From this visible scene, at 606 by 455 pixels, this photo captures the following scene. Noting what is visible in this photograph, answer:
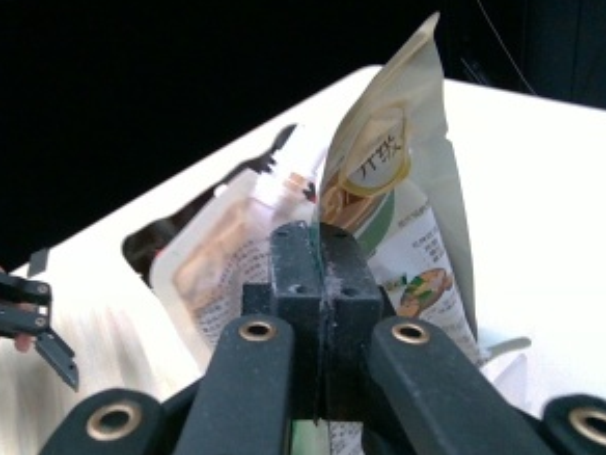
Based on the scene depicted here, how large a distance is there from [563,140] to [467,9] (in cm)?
110.8

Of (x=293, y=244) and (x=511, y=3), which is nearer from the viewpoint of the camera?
(x=293, y=244)

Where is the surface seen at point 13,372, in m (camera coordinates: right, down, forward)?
(-0.253, 0.127, 0.370)

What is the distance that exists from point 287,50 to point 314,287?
46.34 inches

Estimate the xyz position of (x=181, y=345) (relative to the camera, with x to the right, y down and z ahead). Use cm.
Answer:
(-9.4, 9.2, 34.2)

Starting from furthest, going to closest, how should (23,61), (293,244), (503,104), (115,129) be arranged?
(115,129)
(23,61)
(503,104)
(293,244)

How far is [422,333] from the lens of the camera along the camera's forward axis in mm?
73

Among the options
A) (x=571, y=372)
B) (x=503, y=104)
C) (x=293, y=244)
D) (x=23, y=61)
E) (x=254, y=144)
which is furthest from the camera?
(x=23, y=61)

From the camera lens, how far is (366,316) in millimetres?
79

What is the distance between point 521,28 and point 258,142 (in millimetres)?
1071

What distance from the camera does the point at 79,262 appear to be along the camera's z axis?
471 millimetres

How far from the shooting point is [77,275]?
454 millimetres

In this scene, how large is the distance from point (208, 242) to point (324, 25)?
1.140 m

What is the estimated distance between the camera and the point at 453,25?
1.351 m

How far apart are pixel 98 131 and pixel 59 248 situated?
58.9cm

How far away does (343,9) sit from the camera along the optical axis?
118.9 centimetres

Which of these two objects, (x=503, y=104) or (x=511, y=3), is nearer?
(x=503, y=104)

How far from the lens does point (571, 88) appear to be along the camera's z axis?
1269 millimetres

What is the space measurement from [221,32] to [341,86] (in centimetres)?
57.6

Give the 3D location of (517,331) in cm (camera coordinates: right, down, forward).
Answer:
(12.8, 6.3, 28.3)

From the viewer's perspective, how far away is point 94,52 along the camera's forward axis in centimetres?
93.8

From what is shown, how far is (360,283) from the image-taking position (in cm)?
8.3

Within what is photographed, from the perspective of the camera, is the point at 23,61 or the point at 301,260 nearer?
the point at 301,260
